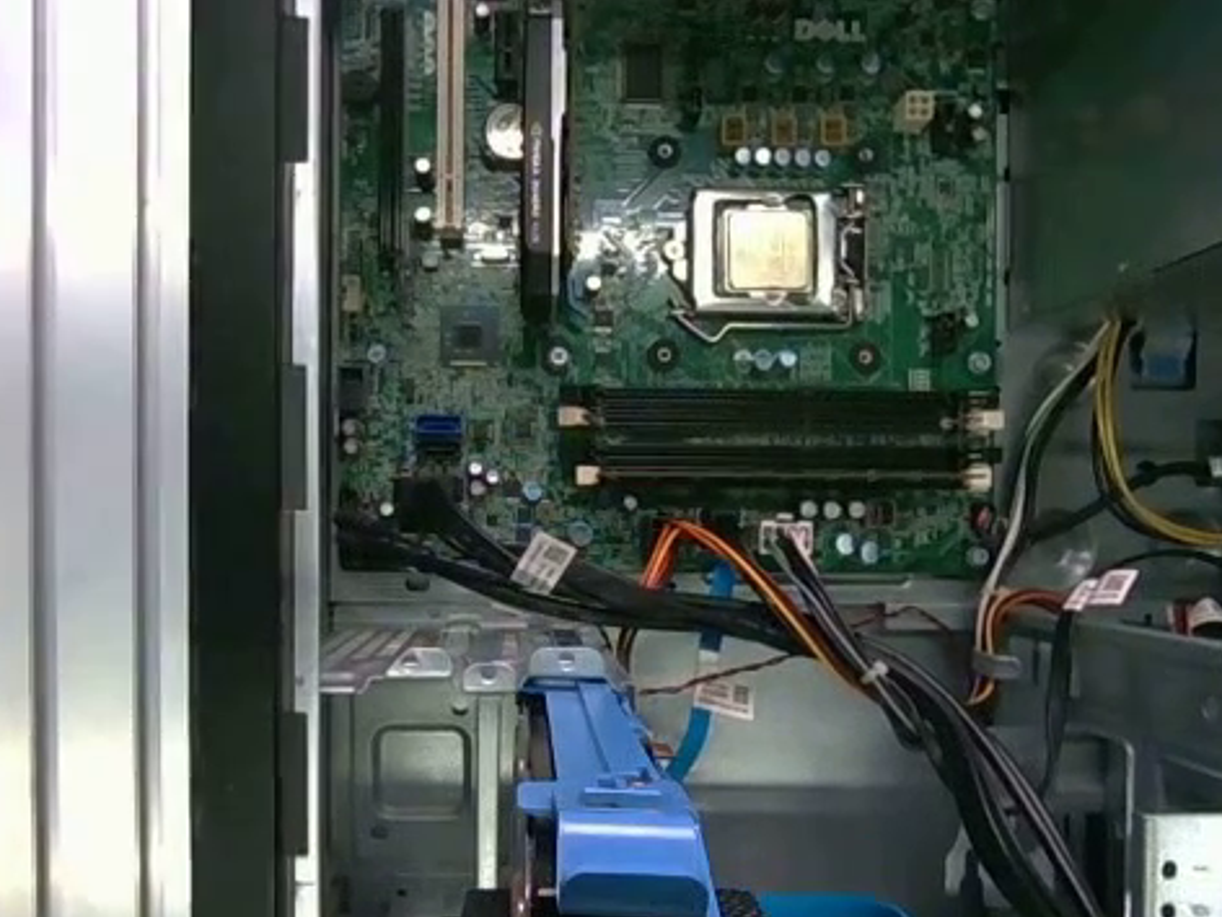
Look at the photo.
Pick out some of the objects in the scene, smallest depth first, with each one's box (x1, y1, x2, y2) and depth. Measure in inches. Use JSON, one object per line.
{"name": "black cable bundle", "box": [337, 482, 803, 653], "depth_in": 13.1}
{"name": "silver CPU processor", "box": [686, 189, 865, 337], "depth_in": 14.9}

